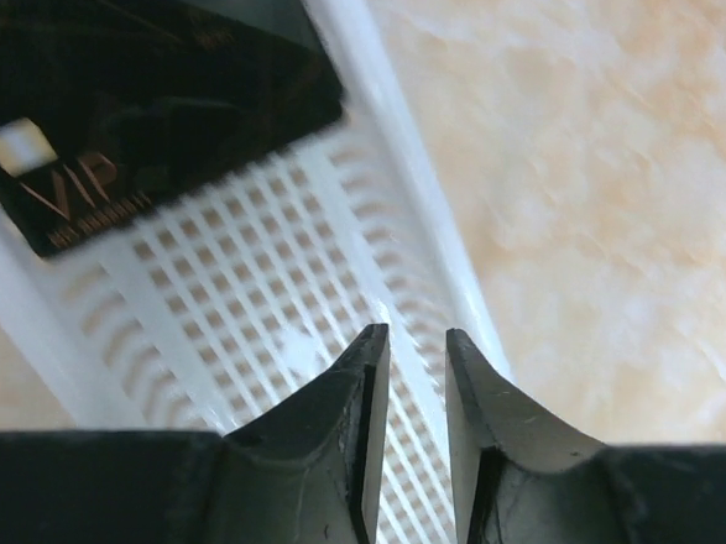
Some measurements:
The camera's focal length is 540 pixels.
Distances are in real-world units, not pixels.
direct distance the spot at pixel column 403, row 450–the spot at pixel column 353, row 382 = 0.12m.
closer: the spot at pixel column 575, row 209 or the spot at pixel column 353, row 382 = The spot at pixel column 353, row 382.
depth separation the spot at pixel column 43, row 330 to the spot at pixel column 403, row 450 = 0.04m.
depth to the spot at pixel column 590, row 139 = 0.21m.
